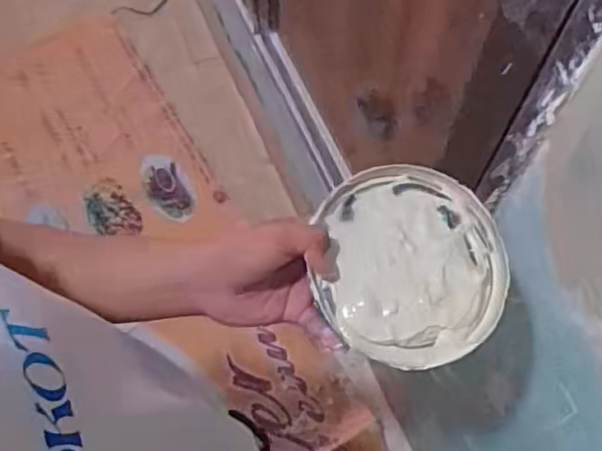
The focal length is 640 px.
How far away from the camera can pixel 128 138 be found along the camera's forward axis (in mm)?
1724

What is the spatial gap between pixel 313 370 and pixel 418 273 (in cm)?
105.8

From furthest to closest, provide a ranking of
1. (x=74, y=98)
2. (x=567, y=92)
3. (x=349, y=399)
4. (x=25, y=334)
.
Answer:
(x=74, y=98), (x=349, y=399), (x=567, y=92), (x=25, y=334)

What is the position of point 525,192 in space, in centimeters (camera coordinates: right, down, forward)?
(20.7, -3.0, 59.0)

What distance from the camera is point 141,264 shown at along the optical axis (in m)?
0.471

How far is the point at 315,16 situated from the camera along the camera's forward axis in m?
2.058

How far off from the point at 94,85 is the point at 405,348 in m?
1.534

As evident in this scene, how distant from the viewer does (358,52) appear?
1.980m

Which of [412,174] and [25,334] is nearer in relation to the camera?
[25,334]

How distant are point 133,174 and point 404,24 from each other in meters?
0.869

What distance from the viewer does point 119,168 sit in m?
1.698

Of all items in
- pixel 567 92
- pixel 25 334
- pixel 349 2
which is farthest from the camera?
pixel 349 2

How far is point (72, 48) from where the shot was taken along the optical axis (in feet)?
6.030

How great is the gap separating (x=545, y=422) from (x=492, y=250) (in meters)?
0.338

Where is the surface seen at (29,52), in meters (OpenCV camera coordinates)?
(-0.769, -0.489, 1.813)

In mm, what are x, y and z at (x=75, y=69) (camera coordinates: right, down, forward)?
(-633, -438, 1796)

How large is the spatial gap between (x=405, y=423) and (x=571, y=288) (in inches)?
35.51

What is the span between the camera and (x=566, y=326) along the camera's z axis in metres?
0.606

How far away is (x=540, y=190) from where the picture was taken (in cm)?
57.0

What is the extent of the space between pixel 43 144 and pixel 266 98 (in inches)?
23.94

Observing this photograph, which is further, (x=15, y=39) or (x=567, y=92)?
(x=15, y=39)

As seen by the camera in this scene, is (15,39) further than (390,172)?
Yes

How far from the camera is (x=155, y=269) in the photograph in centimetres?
46.6
